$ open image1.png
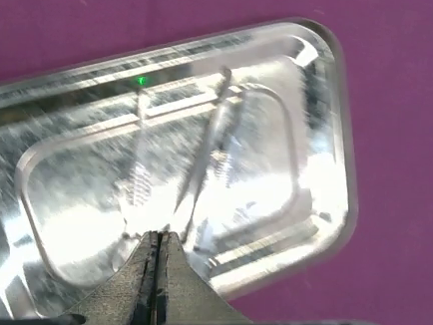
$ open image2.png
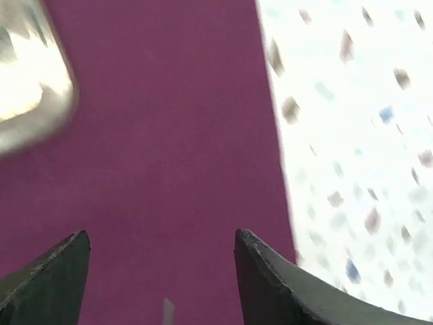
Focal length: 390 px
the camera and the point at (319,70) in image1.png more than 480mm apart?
no
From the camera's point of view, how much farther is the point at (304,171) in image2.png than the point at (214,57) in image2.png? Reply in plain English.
47mm farther.
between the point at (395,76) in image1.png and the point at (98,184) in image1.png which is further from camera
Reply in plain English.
The point at (395,76) in image1.png is further away.
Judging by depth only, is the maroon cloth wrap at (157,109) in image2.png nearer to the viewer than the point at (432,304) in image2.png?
yes
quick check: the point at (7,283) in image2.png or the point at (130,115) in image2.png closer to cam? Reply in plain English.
Looks like the point at (7,283) in image2.png.
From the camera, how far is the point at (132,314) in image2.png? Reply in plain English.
Looks like 288mm.
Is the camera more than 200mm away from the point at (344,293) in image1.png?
yes
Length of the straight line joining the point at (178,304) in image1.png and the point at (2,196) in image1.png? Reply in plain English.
Approximately 164mm.
